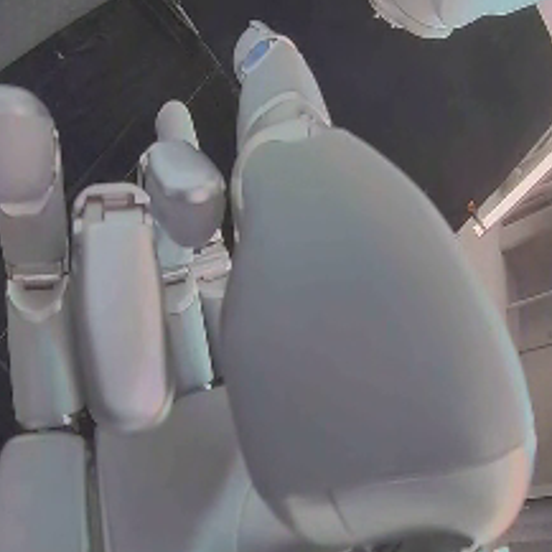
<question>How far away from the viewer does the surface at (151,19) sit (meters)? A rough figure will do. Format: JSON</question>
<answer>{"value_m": 0.71}</answer>
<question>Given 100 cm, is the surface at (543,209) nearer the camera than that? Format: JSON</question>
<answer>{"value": false}</answer>
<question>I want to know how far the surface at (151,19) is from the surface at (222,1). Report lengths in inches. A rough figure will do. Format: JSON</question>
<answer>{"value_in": 9}</answer>
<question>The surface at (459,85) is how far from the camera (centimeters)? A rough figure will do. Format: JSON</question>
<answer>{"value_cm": 92}</answer>
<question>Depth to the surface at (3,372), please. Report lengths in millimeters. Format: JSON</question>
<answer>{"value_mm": 578}</answer>
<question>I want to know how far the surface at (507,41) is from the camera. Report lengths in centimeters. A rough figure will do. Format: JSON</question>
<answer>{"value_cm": 85}</answer>
